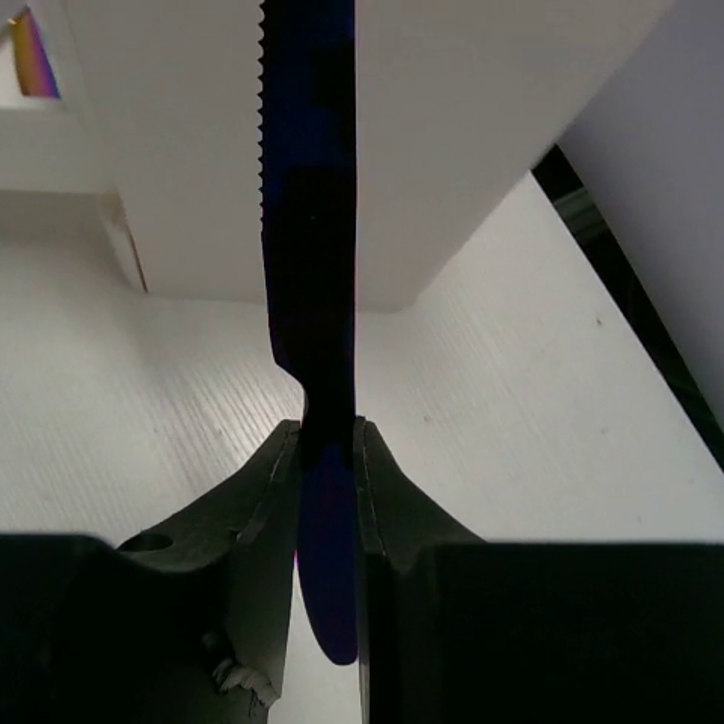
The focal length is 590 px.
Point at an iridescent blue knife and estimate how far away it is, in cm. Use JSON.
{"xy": [308, 33], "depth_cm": 10.4}
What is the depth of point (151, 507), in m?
0.335
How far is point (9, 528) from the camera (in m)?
0.317
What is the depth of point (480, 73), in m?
0.192
